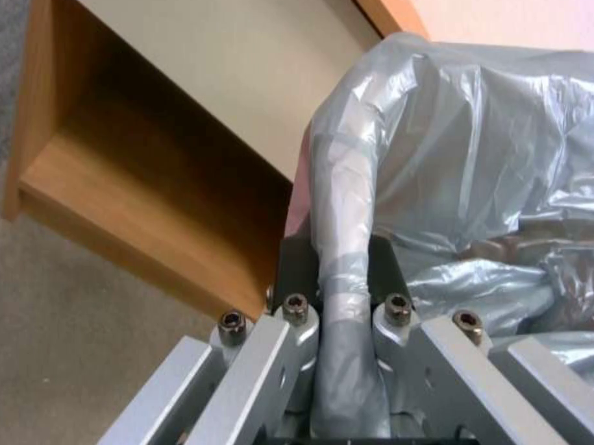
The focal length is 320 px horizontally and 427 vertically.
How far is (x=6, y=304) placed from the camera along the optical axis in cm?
36.8

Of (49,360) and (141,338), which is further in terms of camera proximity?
(141,338)

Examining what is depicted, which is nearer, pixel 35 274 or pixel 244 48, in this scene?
pixel 244 48

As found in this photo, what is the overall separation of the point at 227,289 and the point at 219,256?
0.04 meters

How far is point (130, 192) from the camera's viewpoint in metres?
0.46

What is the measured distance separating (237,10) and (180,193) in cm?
31.3

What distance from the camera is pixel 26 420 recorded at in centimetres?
33.7

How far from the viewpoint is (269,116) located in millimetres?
313

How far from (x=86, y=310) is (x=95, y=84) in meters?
0.27

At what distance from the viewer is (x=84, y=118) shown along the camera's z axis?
0.46 metres

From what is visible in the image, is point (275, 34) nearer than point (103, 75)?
Yes

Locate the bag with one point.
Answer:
(482, 154)

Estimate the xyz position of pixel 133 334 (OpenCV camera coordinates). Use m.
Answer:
(-0.229, 0.118, 0.442)

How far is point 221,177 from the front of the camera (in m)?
0.60

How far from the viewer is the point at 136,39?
0.906 ft

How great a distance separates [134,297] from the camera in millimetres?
462

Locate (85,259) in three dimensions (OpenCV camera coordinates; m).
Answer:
(-0.295, 0.038, 0.440)

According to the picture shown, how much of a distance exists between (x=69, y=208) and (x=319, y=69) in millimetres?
337
